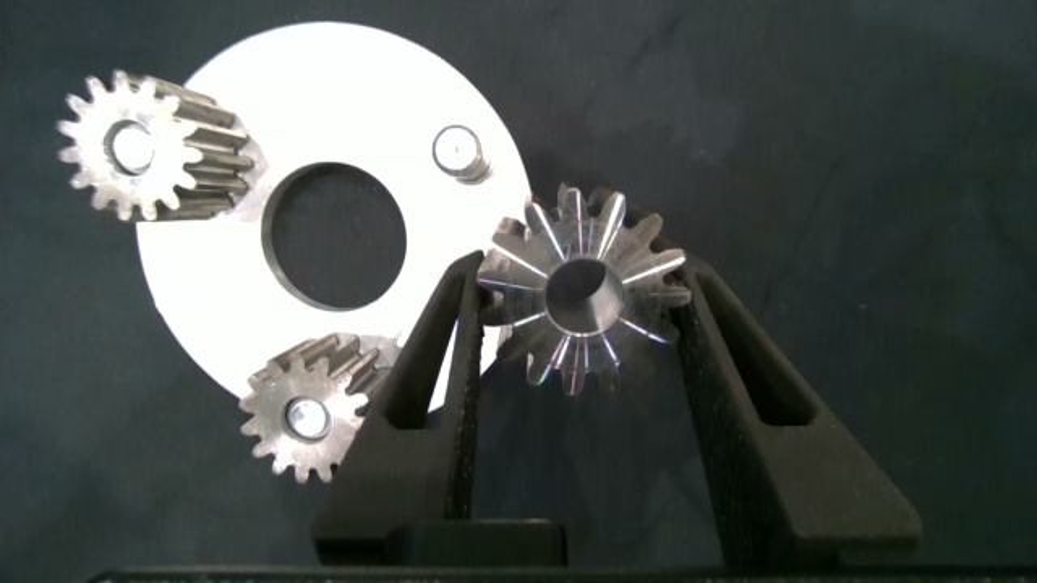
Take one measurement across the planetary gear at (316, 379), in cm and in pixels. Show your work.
Actual size ≈ 4.4 cm
Edge pixels: (272, 462), (340, 335)
Size in pixels = √((340 − 272)² + (462 − 335)²) = 144 px
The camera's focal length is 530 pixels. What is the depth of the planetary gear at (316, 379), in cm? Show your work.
Distance from the camera = focal length × actual size / size in pixels = 530 × 4.4 / 144 = 16.2 cm
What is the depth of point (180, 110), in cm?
15.1
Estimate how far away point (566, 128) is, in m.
0.176
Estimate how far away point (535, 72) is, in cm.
17.4
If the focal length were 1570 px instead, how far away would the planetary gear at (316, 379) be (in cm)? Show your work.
Distance from the camera = focal length × actual size / size in pixels = 1570 × 4.4 / 144 = 48.0 cm
